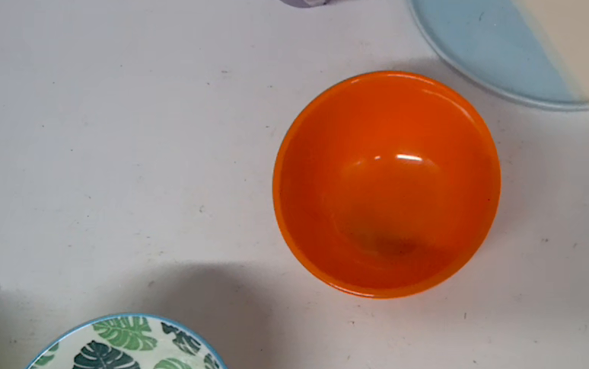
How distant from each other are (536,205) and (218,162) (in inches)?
7.71

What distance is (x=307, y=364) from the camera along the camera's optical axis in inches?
10.93

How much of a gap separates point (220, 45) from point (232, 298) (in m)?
0.161

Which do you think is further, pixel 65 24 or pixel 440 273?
pixel 65 24

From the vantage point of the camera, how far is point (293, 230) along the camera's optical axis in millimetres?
254

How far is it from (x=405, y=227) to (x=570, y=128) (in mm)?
118

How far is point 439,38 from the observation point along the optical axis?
1.091 feet

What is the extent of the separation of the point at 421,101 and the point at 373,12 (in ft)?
0.338

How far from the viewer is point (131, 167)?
350mm

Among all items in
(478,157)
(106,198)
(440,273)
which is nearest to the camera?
(440,273)

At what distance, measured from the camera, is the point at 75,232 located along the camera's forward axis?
342mm

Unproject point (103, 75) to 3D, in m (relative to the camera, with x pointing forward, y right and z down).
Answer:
(0.381, -0.120, -0.064)

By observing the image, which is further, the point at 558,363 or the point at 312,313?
the point at 312,313

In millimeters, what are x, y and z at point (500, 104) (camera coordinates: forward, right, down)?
(307, 129, -46)

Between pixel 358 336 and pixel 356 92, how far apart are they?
4.85 inches

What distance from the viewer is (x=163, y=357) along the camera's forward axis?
0.840 ft

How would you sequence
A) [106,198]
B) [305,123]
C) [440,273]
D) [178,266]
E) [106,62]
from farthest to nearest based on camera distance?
[106,62]
[106,198]
[178,266]
[305,123]
[440,273]

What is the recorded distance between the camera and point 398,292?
0.228 meters

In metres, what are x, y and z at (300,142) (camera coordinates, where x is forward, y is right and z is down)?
(0.278, 0.006, -0.019)

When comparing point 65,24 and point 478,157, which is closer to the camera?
point 478,157

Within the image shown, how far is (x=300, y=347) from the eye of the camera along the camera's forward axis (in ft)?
0.926

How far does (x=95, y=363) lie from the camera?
26.2 cm

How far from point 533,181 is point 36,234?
30.1cm
